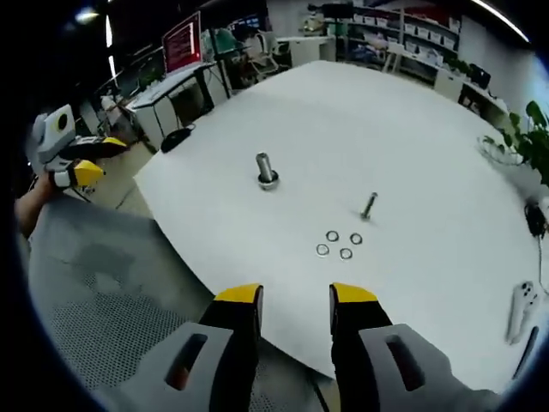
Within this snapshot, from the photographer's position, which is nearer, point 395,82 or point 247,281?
point 247,281

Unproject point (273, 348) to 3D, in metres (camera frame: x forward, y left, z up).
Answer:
(0.175, 0.020, -0.179)

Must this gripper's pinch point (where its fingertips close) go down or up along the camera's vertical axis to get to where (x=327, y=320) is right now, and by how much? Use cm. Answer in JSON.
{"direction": "down", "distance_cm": 8.4}

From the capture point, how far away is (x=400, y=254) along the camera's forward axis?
218 mm

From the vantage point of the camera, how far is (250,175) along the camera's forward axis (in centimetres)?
33.5

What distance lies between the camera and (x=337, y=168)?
32.0 centimetres

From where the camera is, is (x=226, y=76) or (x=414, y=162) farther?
(x=226, y=76)

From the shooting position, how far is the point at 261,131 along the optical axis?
0.418m

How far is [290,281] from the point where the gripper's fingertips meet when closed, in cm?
10.2

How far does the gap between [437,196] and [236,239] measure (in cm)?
36.9

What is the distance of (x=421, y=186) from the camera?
0.904 ft

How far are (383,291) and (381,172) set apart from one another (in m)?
0.210

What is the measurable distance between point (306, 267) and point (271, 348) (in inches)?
4.77

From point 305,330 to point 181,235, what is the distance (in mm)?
251

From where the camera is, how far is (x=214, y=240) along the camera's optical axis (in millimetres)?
266

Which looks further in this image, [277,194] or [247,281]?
[277,194]

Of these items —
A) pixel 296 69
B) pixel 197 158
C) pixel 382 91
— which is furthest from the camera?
pixel 296 69

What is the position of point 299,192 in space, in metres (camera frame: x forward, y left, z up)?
(0.298, -0.018, 0.022)

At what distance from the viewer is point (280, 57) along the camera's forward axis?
2.950m

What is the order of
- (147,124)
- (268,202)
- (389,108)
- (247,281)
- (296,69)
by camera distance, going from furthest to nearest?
1. (147,124)
2. (296,69)
3. (389,108)
4. (268,202)
5. (247,281)

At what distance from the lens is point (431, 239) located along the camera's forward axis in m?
0.220

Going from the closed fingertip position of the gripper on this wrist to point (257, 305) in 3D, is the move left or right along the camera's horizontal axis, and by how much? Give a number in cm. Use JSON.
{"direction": "left", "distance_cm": 2.7}

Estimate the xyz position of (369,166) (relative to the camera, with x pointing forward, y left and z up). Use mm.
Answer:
(316, -153, 76)

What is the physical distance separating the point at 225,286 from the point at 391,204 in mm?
283

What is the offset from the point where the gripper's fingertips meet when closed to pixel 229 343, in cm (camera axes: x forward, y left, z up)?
(-7.8, 3.3, 0.5)

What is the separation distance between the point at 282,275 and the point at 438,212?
0.286 m

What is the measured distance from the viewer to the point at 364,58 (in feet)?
9.425
